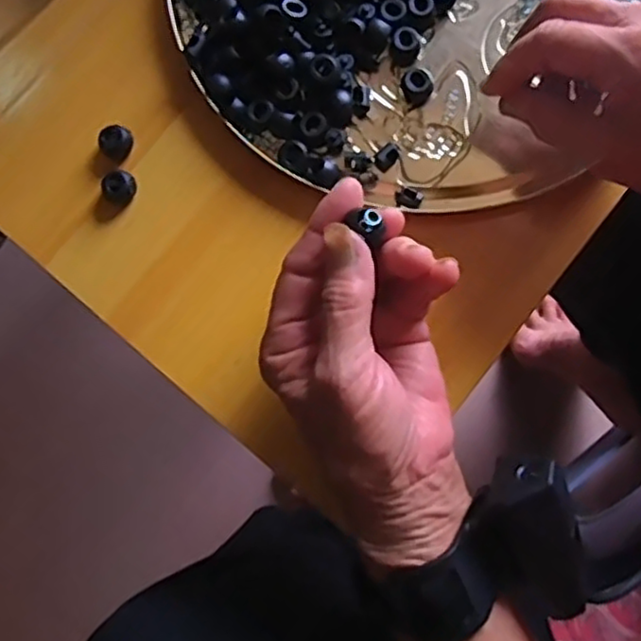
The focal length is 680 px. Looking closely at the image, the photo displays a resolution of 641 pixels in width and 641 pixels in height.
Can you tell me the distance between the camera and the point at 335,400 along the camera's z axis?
0.28 m

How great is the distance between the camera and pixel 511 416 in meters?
0.85

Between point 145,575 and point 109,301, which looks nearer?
point 109,301

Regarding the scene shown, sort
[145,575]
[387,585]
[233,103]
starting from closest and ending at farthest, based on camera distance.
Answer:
[387,585], [233,103], [145,575]

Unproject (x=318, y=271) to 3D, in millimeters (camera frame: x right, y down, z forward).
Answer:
(0, -22, 293)

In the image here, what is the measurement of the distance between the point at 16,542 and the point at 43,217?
0.81m

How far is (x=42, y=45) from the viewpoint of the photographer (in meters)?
0.39

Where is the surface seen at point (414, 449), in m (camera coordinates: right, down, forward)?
(0.040, 0.053, 0.289)

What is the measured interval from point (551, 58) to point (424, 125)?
0.311 feet

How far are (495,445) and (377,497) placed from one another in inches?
23.39

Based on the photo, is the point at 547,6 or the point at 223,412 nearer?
the point at 547,6

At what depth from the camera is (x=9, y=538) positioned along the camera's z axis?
3.445 ft

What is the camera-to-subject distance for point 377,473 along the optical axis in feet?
0.92

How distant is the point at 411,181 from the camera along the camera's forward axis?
1.175 feet

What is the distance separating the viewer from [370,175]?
1.176 ft

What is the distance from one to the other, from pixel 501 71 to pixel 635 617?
0.33 metres

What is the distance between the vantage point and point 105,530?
1035 millimetres

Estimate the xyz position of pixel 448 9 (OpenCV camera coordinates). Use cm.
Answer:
(7.3, -17.7, 36.2)

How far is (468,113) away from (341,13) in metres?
0.09

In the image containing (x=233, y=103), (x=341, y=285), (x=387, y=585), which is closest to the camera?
(x=341, y=285)

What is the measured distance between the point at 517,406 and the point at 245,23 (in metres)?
0.64

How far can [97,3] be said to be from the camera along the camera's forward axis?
0.38m
